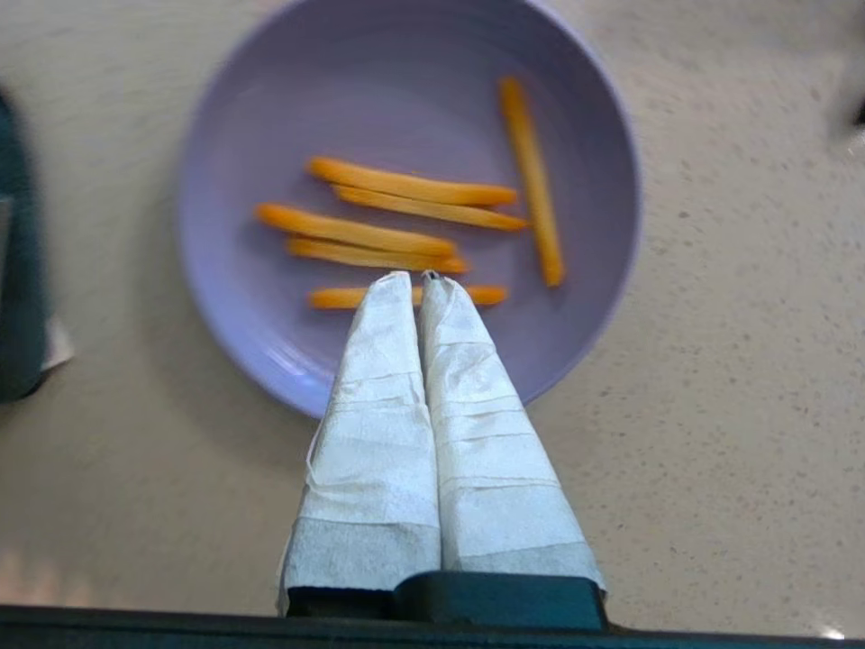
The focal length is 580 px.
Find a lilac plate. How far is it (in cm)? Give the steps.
Location: (359, 82)
Endpoints: (179, 208), (640, 208)
Span in pixels = 640 - 179 = 461 px
Real span ≈ 19.5 cm
Depth = focal length * real span / span in pixels = 580 * 19.5 / 461 = 24.5 cm
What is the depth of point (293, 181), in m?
0.27
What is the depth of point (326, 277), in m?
0.28
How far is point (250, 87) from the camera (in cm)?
23.9
